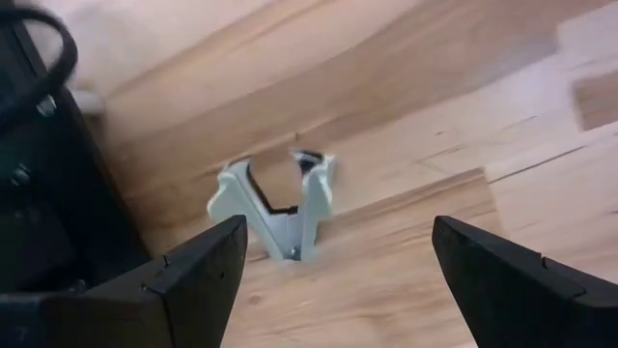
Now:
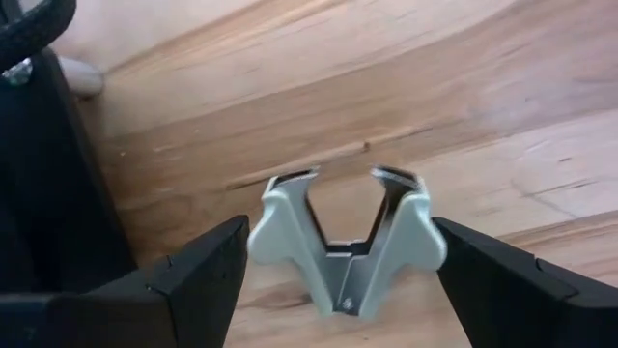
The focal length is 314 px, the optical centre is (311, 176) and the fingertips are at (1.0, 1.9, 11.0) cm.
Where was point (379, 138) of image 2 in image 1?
[307, 128]
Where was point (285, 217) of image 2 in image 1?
[235, 191]
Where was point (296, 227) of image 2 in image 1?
[245, 198]
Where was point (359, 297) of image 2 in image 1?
[299, 246]
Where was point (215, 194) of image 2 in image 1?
[194, 181]
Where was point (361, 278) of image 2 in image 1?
[297, 232]
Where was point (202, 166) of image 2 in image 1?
[183, 160]
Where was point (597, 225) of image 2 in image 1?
[468, 179]
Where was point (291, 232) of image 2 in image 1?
[241, 202]
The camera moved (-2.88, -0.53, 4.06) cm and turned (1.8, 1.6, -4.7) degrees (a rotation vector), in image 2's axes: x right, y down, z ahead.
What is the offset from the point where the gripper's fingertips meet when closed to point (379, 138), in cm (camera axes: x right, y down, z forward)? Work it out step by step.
In image 1: (307, 128)
Lens distortion: small
Without the rotation = (307, 128) rotated by (-1.8, -1.6, 4.7) degrees = (302, 137)
Shift in x = 302 - 379 = -77 px
Pixels from centre = 302 - 311 = -9 px
Depth = (focal length * move right - pixels from centre * move ahead) / shift = (314 * (-2.88) - (-9) * 4.06) / (-77) = (-904.32 - (-36.54)) / (-77) = -867.78 / (-77) = 11.3 cm
Right of the camera = (x - centre x) * depth / focal length = (379 - 311) * 11.3 / 314 = 2.4 cm
Down from the camera = (y - centre y) * depth / focal length = (138 - 176) * 11.3 / 314 = -1.4 cm
Offset = (right, down, depth) - fingertips = (2.4, -1.4, 11.3) - (1.0, 1.9, 11.0) = (1.4, -3.3, 0.3) cm
Between the fingers? no
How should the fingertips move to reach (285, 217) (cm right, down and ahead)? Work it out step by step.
In image 1: (235, 191)
Lens distortion: small
Without the rotation = (235, 191) rotated by (-1.8, -1.6, 4.7) degrees = (224, 194)
Shift in x = 224 - 285 = -61 px
Pixels from centre = 224 - 311 = -87 px
Depth = (focal length * move right - pixels from centre * move ahead) / shift = (314 * (-2.88) - (-87) * 4.06) / (-61) = (-904.32 - (-353.22)) / (-61) = -551.1 / (-61) = 9.0 cm
Right of the camera = (x - centre x) * depth / focal length = (285 - 311) * 9.0 / 314 = -0.7 cm
Down from the camera = (y - centre y) * depth / focal length = (217 - 176) * 9.0 / 314 = 1.2 cm
Offset = (right, down, depth) - fingertips = (-0.7, 1.2, 9.0) - (1.0, 1.9, 11.0) = (-1.7, -0.7, -2.0) cm
Between the fingers? maybe
